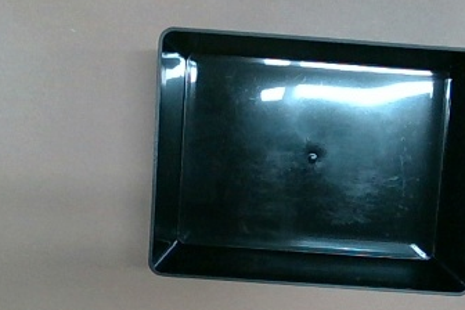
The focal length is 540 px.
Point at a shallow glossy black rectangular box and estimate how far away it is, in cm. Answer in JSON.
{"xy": [320, 161], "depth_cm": 61.6}
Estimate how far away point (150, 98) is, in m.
0.61
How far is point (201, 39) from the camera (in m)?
0.55
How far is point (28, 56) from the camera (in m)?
0.61
